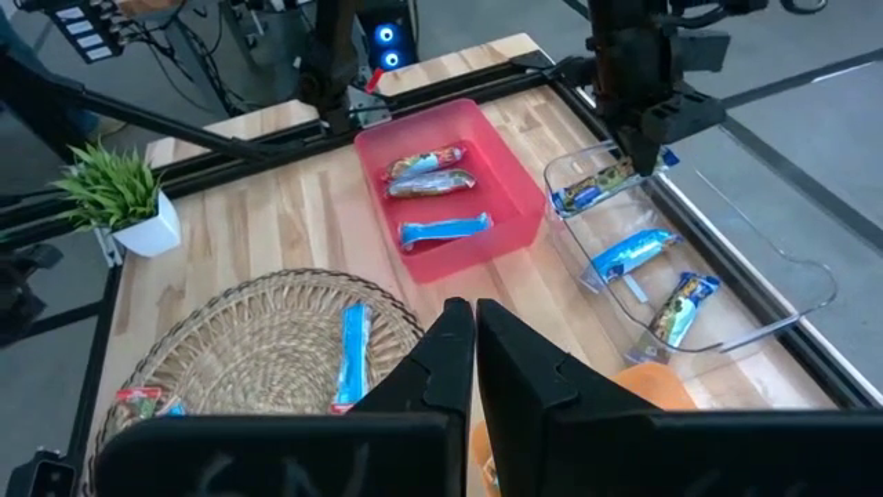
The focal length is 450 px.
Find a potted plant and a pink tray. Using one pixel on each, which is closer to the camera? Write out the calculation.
Potted plant: pixel (112, 185), depth ≈ 55.7 cm
Pink tray: pixel (504, 195), depth ≈ 62.4 cm
Comparison: 55.7 < 62.4
Closer to the camera: potted plant
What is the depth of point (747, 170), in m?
1.725
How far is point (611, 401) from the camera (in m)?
0.061
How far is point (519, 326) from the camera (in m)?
0.089
